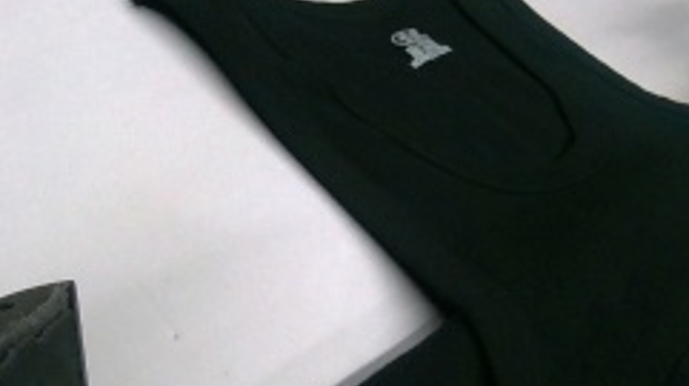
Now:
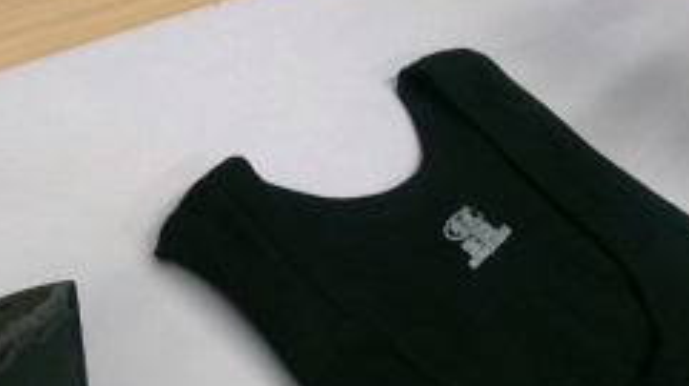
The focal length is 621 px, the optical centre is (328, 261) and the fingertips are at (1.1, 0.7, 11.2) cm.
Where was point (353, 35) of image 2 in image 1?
out of view
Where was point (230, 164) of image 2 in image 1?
out of view
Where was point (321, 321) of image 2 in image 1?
[273, 64]
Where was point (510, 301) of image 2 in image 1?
[444, 92]
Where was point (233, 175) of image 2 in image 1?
out of view
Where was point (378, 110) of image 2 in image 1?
out of view
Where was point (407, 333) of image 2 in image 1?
[347, 91]
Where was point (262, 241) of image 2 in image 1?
[228, 3]
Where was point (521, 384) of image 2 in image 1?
[445, 144]
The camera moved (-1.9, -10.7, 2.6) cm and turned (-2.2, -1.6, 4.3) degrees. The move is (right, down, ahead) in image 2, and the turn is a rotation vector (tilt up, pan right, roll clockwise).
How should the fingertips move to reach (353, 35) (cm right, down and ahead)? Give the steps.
Same point in image 1: out of view, so can't triangulate
Depth ≈ 33.5 cm
Right of the camera = (x - centre x) × depth / focal length = (353 - 328) × 33.5 / 621 = 1.3 cm
Down from the camera = (y - centre y) × depth / focal length = (35 - 261) × 33.5 / 621 = -12.2 cm
From the fingertips = (right, down, depth) - fingertips = (1.3, -12.2, 33.5) - (1.1, 0.7, 11.2) = (0.2, -12.9, 22.3) cm
Between the fingers? no
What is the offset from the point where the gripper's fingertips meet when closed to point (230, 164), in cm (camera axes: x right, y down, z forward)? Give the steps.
Same point in image 1: out of view, so can't triangulate
Depth ≈ 24.4 cm
Right of the camera = (x - centre x) × depth / focal length = (230 - 328) × 24.4 / 621 = -3.9 cm
Down from the camera = (y - centre y) × depth / focal length = (164 - 261) × 24.4 / 621 = -3.8 cm
From the fingertips = (right, down, depth) - fingertips = (-3.9, -3.8, 24.4) - (1.1, 0.7, 11.2) = (-5.0, -4.5, 13.2) cm
Between the fingers? no
